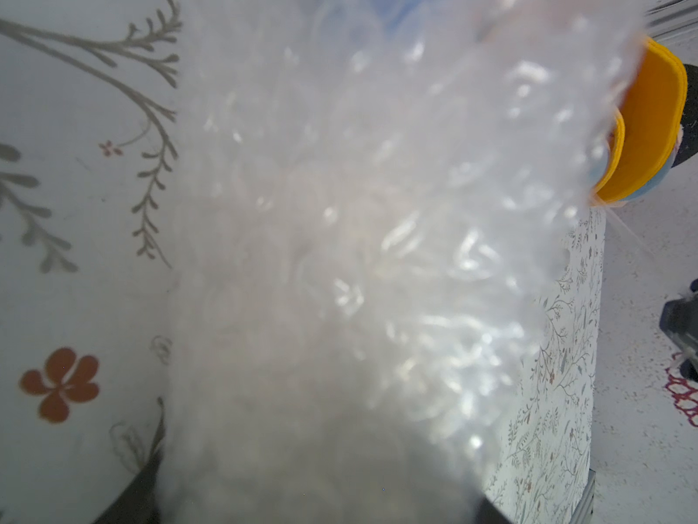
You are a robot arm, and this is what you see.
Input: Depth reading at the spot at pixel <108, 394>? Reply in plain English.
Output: Judging by eye, the spot at pixel <108, 394> is 7.1 cm from the camera.
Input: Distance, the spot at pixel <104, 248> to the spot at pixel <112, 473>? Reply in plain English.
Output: The estimated distance from the spot at pixel <112, 473> to the spot at pixel <104, 248> is 5.8 cm.
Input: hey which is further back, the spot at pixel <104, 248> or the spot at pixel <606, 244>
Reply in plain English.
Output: Of the two, the spot at pixel <104, 248> and the spot at pixel <606, 244>, the farther is the spot at pixel <606, 244>.
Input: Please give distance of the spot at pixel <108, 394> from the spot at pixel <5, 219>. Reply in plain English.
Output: From the spot at pixel <108, 394> to the spot at pixel <5, 219> it is 4.7 cm.
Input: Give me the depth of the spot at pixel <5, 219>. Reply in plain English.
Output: The spot at pixel <5, 219> is at a depth of 5.5 cm.
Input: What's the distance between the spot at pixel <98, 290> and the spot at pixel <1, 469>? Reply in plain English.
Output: Straight-line distance, the spot at pixel <98, 290> to the spot at pixel <1, 469>: 4.3 cm.
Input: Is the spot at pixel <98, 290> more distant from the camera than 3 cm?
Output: Yep.
